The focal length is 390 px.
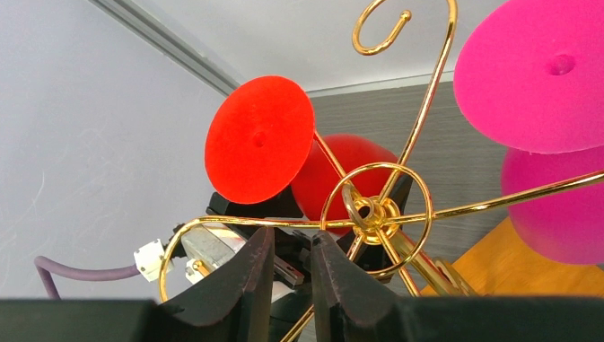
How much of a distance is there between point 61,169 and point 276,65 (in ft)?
1.265

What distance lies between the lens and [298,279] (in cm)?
26.2

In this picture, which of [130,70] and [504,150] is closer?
[504,150]

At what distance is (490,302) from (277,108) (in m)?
0.199

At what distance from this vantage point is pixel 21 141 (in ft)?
1.743

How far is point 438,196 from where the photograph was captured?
0.512m

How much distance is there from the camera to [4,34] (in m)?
0.515

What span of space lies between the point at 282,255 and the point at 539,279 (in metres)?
0.281

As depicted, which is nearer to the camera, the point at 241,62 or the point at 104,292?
the point at 104,292

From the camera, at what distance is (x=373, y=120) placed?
62.1 centimetres

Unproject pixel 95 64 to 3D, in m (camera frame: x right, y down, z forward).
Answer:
(-0.322, -0.166, 0.607)

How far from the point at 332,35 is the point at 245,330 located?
55.8cm

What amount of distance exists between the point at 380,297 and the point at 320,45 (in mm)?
575

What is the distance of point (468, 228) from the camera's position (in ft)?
1.552

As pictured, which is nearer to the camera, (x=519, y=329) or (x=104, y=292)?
(x=519, y=329)

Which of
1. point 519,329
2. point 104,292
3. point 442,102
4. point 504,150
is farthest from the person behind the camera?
point 104,292

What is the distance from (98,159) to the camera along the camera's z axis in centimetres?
61.2

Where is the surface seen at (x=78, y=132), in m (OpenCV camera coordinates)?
(-0.341, -0.059, 0.588)

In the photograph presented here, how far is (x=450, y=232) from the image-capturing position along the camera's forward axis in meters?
0.484

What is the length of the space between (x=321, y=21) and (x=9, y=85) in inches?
17.10

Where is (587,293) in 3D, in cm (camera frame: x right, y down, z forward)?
(27.9, 11.9, 37.3)

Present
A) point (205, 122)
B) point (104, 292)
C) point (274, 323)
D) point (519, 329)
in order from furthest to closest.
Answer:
point (205, 122)
point (104, 292)
point (274, 323)
point (519, 329)

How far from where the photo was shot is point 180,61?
0.714 m
